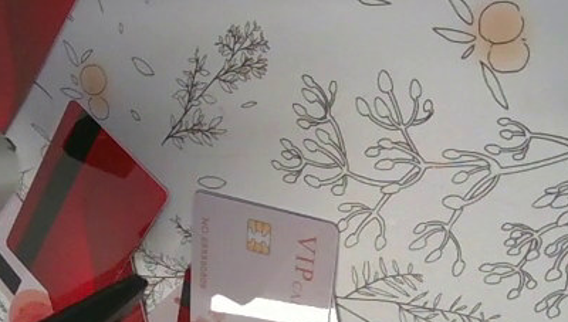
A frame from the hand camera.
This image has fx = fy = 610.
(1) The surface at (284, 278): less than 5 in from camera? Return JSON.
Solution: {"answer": false}
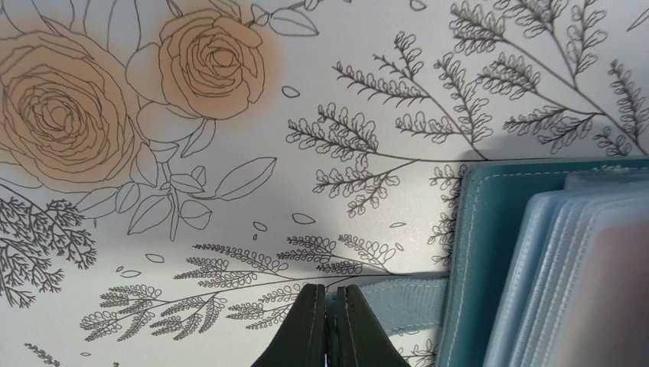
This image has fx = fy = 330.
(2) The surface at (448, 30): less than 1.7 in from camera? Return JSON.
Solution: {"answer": false}
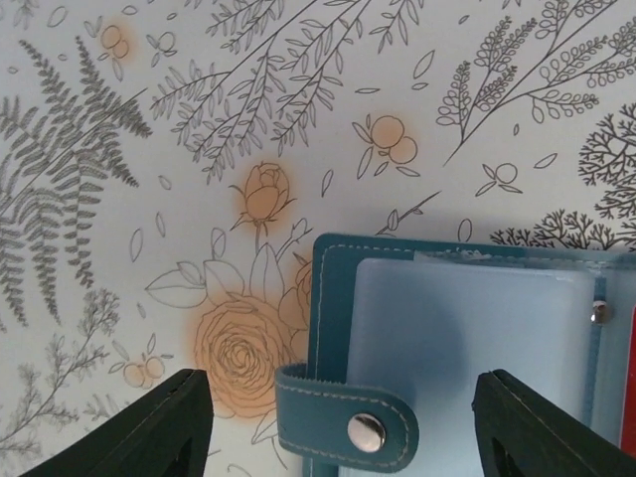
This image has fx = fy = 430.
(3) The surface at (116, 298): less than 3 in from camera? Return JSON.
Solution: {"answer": false}
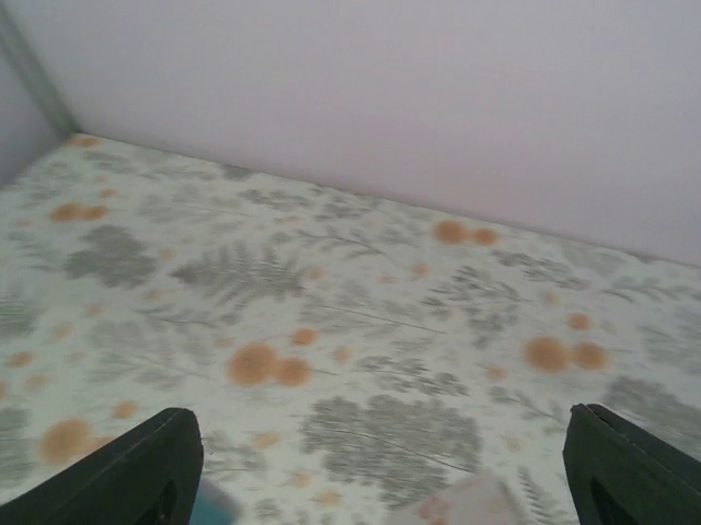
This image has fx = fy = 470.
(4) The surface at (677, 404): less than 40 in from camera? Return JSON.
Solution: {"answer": true}
